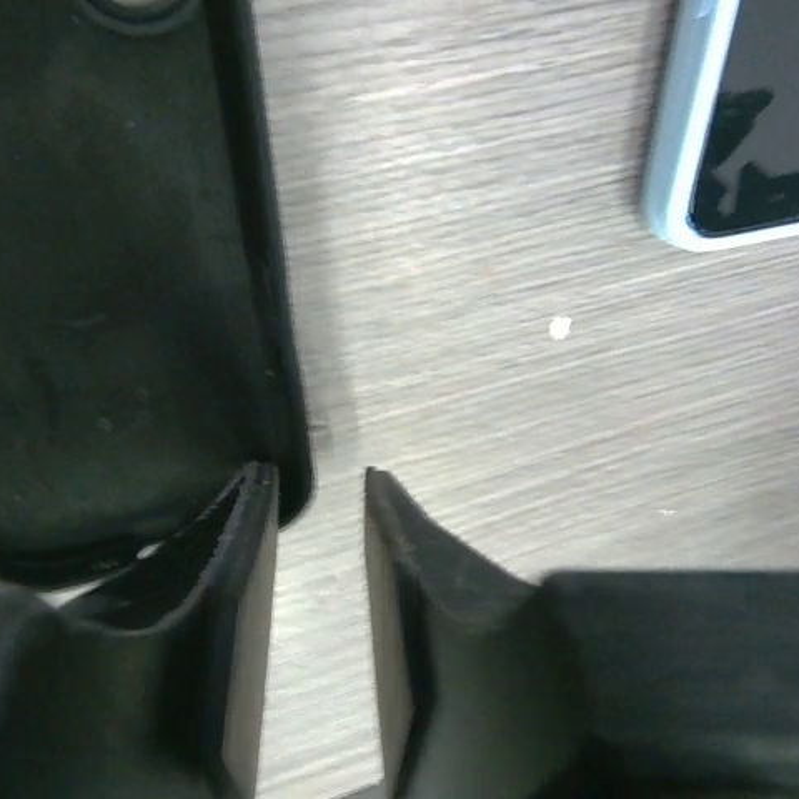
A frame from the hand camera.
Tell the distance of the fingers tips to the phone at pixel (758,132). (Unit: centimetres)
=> Around 12.1 cm to the phone at pixel (758,132).
